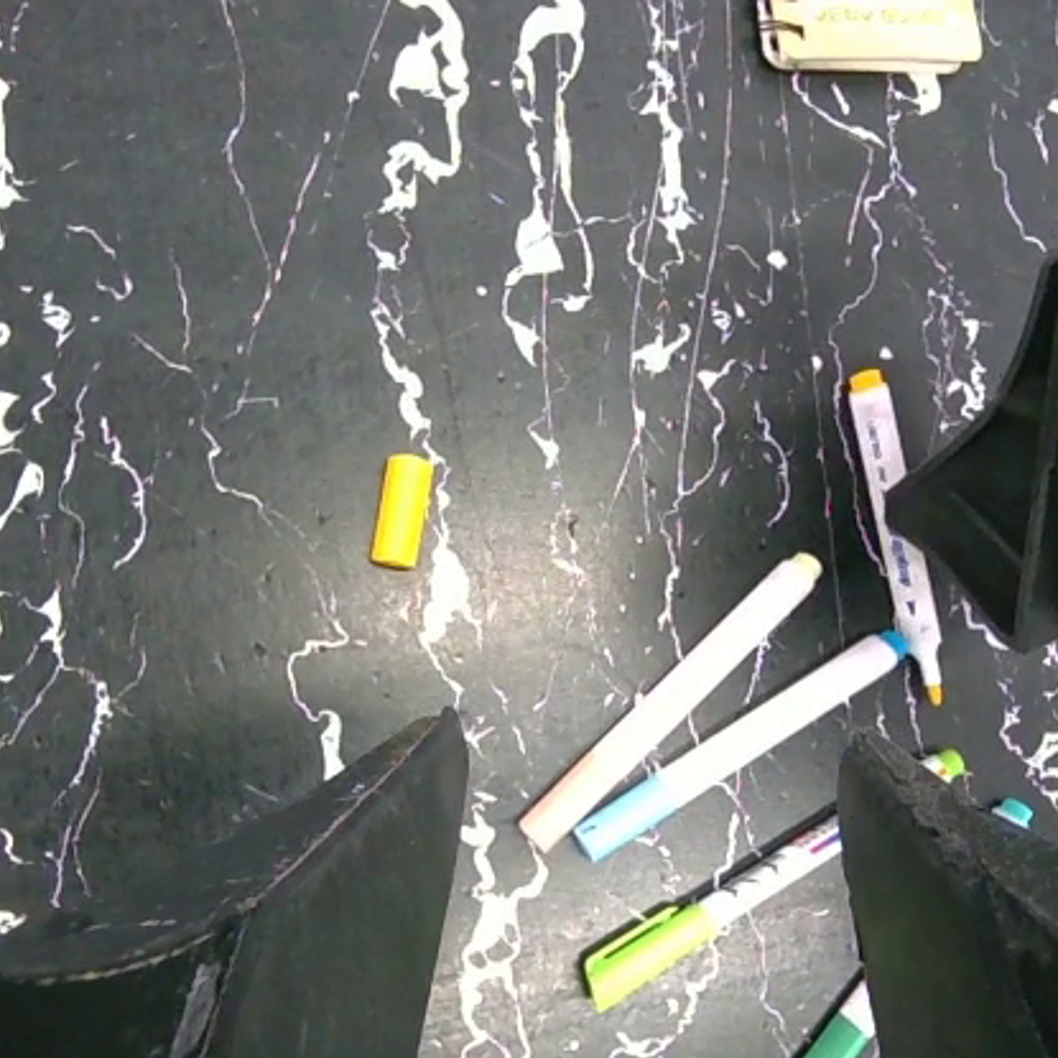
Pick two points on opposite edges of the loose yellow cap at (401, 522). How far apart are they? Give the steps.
Actual size ≈ 3.1 cm
Endpoints: (394, 566), (412, 456)
Size in the image = sqrt((412 - 394)^2 + (566 - 456)^2) = 111 px
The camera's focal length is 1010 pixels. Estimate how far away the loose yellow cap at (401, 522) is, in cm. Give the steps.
Depth = focal length * actual size / size in the image = 1010 * 3.1 / 111 = 28.2 cm
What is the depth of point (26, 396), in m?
0.259
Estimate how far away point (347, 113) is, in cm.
28.8
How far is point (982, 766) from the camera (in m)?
0.341
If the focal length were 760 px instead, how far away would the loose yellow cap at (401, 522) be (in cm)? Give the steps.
Depth = focal length * actual size / size in the image = 760 * 3.1 / 111 = 21.2 cm
